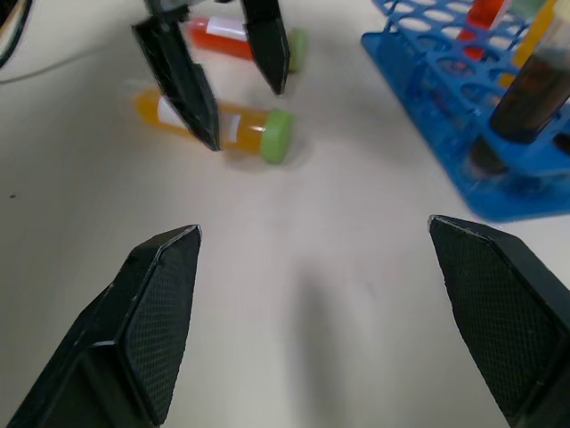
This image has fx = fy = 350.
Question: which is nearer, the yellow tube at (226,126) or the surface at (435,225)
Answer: Going with the surface at (435,225).

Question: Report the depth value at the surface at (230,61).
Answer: It's about 29.9 cm away.

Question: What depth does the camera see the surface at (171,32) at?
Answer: Close to 16.4 cm.

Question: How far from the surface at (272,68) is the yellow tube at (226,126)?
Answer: It comes to 5.7 cm.

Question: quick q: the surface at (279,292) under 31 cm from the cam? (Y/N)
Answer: Y

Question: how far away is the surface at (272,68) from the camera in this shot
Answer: 23.5 cm, roughly.

